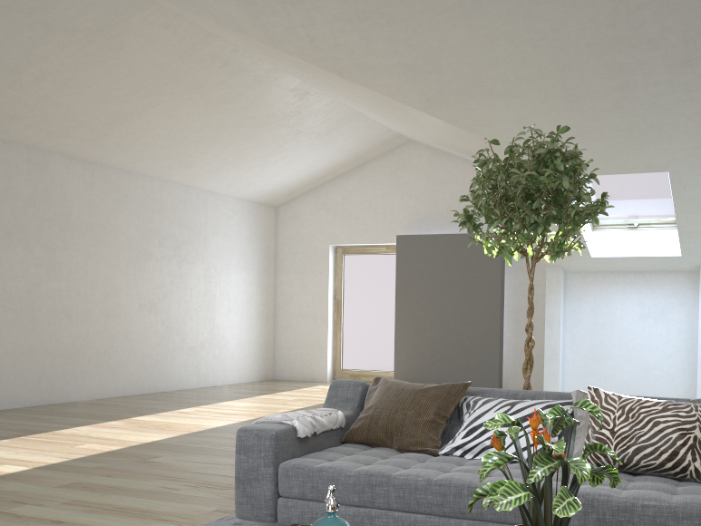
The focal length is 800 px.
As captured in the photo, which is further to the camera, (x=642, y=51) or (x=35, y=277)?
(x=35, y=277)

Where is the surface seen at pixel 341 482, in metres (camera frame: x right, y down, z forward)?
(-0.04, 0.88, 3.17)

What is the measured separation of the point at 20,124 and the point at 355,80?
140 inches

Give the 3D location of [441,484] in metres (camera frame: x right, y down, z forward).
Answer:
(0.34, 0.84, 2.98)

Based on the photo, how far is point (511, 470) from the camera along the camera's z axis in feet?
10.3

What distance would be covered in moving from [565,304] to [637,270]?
1.00m

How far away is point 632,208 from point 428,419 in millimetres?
6389

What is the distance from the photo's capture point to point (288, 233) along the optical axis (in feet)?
42.9

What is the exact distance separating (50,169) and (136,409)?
2808mm

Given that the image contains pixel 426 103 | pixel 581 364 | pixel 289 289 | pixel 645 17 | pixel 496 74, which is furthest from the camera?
pixel 289 289

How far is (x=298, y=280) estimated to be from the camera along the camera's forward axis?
12.9m

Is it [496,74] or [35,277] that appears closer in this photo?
[496,74]

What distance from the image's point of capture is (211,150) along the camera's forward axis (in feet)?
34.3

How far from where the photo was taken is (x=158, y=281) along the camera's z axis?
10.7m

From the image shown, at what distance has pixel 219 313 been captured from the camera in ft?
38.8

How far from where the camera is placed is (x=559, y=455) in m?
1.89

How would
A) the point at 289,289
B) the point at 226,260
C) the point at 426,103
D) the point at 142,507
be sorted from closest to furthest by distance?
the point at 142,507
the point at 426,103
the point at 226,260
the point at 289,289

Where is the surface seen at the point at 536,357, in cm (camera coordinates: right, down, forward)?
(261, 132, 1107)

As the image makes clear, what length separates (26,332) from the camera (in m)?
8.87

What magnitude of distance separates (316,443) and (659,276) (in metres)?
7.18

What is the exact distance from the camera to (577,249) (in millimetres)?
4045

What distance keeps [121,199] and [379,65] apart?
14.4ft

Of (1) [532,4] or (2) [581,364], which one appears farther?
(2) [581,364]
